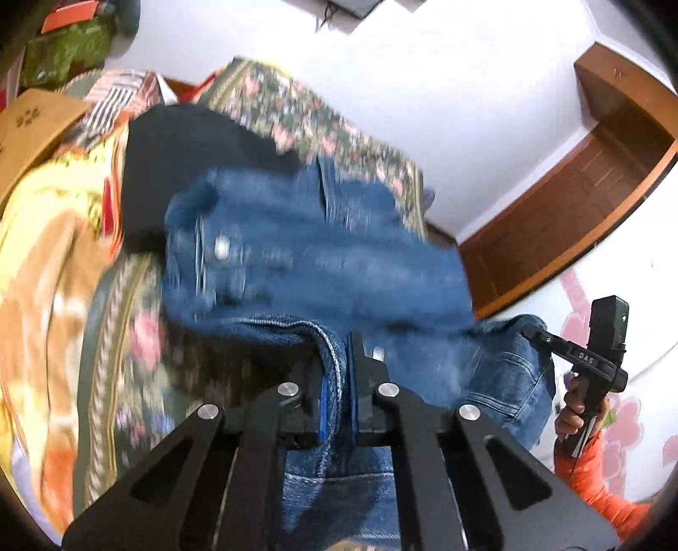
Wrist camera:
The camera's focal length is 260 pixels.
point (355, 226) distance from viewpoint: 391 mm
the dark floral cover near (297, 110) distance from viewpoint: 567 mm
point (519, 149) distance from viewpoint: 1526 mm
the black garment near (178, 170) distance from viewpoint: 269 mm
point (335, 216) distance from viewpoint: 372 mm
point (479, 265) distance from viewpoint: 2095 mm
